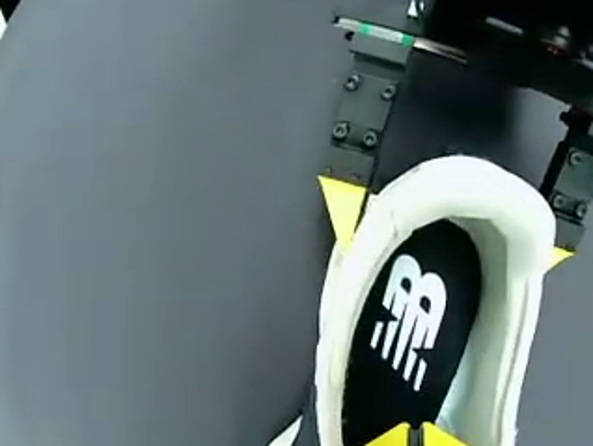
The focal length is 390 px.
What's the distance from my viewpoint to the black insole at (409, 316), in m?
=> 0.164 meters
What's farther from the viewpoint: the surface at (508, 71) or the surface at (273, 381)?
=> the surface at (273, 381)
Work out how far the surface at (118, 280) is from the camera's viewpoint. In m, please.
=> 0.234 meters
